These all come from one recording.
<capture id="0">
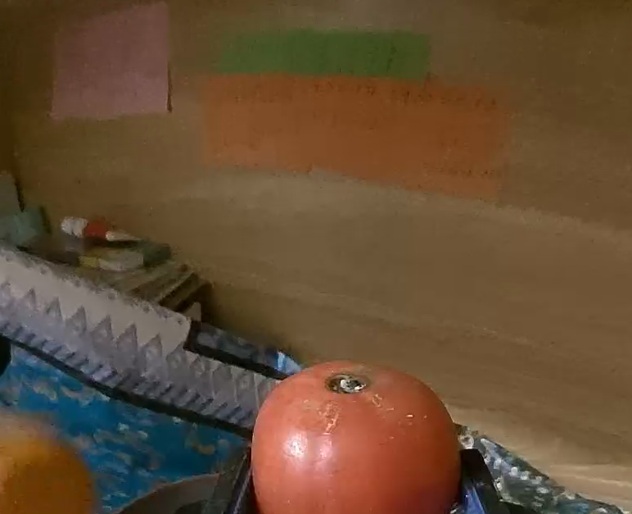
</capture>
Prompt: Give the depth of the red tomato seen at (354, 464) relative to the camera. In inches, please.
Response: 3.4 inches

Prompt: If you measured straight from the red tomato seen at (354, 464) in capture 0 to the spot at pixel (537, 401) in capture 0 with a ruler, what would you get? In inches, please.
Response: 9.7 inches

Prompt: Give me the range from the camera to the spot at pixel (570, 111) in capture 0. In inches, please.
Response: 9.2 inches

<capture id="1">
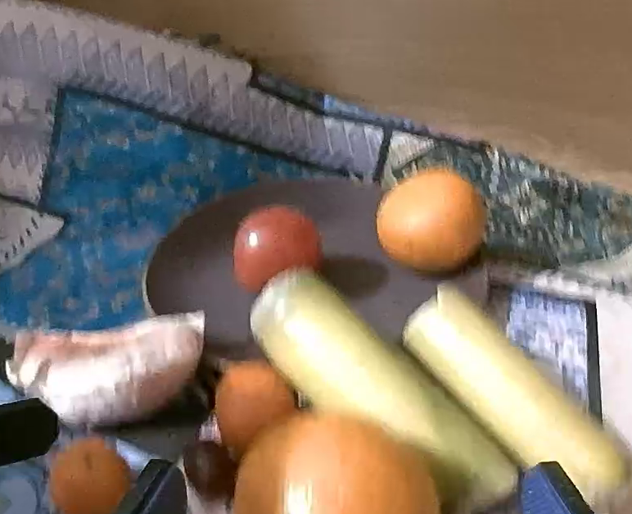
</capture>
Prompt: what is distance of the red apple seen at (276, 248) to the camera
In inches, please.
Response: 10.1 inches

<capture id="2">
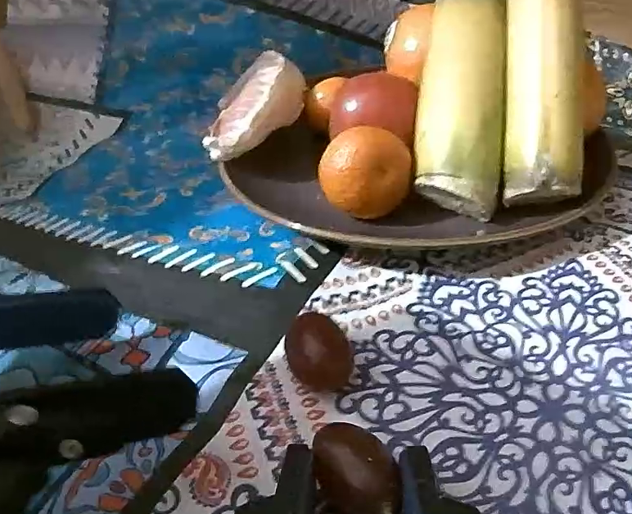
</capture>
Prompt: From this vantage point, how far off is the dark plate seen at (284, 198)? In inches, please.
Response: 8.6 inches

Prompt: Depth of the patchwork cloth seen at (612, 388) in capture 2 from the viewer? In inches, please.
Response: 5.1 inches

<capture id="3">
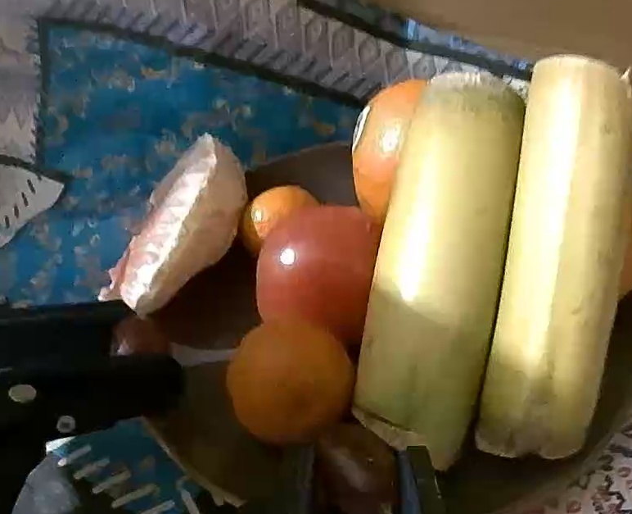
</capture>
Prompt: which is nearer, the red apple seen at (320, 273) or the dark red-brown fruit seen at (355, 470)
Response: the dark red-brown fruit

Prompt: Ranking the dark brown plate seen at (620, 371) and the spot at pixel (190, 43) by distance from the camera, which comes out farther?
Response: the spot at pixel (190, 43)

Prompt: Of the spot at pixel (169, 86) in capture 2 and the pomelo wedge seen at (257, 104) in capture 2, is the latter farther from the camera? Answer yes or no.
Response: no

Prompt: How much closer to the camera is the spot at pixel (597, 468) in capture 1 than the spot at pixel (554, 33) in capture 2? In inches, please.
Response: 1.4 inches

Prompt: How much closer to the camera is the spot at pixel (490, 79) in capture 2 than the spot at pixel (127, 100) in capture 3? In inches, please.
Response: 3.2 inches

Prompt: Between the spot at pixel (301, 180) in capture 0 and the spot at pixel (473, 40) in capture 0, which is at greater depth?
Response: the spot at pixel (301, 180) in capture 0

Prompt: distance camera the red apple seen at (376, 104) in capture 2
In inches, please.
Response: 8.5 inches

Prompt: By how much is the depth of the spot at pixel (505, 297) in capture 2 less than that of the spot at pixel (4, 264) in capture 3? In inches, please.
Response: 3.4 inches

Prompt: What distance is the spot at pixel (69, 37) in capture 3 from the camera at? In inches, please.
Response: 9.7 inches

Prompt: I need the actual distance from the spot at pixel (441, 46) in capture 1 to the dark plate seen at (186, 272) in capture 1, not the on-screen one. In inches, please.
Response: 10.0 inches

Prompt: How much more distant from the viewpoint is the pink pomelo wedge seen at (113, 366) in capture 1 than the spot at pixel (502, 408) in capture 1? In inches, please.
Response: 1.2 inches

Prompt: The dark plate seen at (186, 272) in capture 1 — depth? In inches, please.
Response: 11.6 inches

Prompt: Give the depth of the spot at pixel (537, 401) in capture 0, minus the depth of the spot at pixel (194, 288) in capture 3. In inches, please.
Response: 3.6 inches

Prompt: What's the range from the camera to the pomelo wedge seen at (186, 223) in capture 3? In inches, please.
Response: 6.9 inches

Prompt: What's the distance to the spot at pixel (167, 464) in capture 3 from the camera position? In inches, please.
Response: 6.0 inches

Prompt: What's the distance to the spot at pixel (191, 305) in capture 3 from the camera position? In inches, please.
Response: 7.5 inches

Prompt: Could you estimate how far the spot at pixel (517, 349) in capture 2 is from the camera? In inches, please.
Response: 5.9 inches

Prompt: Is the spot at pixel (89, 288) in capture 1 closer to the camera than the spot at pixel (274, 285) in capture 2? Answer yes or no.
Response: no

